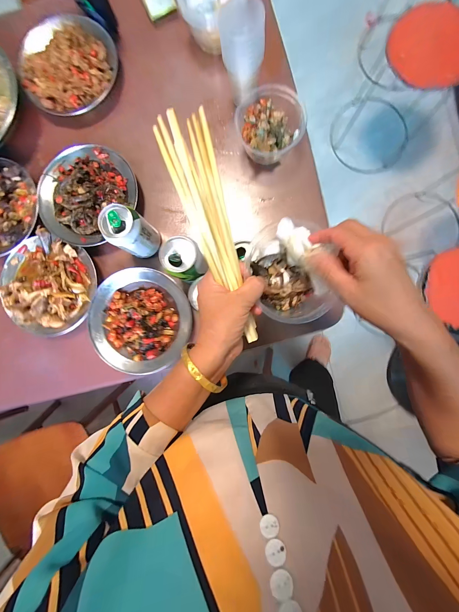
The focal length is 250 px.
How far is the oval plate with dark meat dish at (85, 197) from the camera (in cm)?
48.2
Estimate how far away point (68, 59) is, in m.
0.462
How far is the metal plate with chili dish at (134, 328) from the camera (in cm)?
47.7
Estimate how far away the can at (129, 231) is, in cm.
43.1
